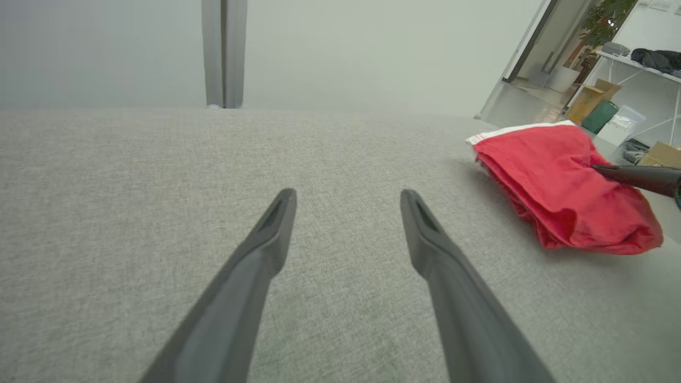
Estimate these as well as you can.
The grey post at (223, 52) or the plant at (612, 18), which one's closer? The grey post.
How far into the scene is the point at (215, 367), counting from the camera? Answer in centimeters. 5.1 centimeters.
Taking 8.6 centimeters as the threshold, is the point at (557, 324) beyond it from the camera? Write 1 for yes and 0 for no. 1
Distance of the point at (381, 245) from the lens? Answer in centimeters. 17.8 centimeters.
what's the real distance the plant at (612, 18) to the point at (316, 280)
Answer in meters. 4.713 meters.
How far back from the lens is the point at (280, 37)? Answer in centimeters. 54.5 centimeters.
